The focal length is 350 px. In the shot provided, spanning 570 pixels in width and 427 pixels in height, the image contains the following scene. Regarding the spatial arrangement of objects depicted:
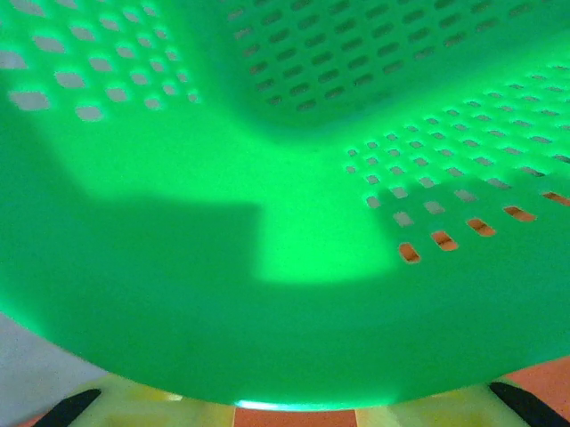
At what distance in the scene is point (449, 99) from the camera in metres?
0.14

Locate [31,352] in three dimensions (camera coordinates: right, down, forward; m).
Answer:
(-0.122, 0.066, 0.163)

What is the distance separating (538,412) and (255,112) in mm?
128

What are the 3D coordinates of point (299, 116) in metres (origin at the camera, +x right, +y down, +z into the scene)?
(0.005, -0.041, 0.145)

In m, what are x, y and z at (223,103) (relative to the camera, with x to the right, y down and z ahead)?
(-0.026, -0.045, 0.142)

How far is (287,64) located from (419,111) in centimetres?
5.7

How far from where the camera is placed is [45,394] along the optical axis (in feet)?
0.55

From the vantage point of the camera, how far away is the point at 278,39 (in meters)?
0.14

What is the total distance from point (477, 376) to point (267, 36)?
135mm

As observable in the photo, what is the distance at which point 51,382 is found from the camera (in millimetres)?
166

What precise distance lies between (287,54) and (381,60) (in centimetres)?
3.8

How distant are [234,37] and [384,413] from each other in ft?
0.45

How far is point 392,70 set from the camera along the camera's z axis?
0.14 meters

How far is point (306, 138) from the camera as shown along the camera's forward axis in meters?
0.14

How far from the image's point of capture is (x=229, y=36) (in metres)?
0.14

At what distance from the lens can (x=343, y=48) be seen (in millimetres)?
138

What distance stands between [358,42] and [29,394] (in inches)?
8.72

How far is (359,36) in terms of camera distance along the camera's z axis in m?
0.14
